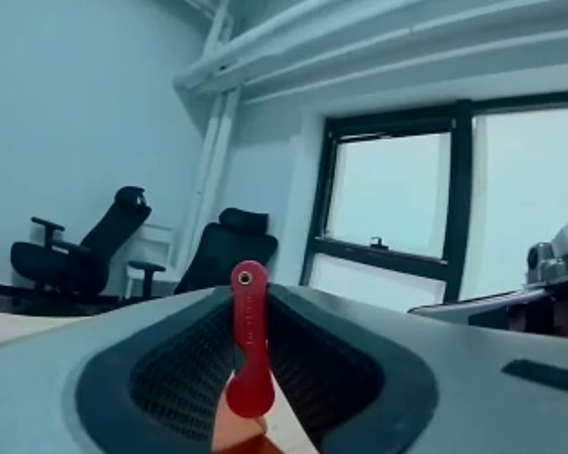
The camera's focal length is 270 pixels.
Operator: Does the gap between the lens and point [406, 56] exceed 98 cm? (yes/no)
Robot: yes
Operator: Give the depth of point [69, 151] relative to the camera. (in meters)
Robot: 1.502
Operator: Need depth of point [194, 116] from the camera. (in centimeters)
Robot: 220.2
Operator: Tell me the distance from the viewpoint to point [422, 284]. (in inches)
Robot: 58.0
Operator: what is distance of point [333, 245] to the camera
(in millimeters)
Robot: 1824
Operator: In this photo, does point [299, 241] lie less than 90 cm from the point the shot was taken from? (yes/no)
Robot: no
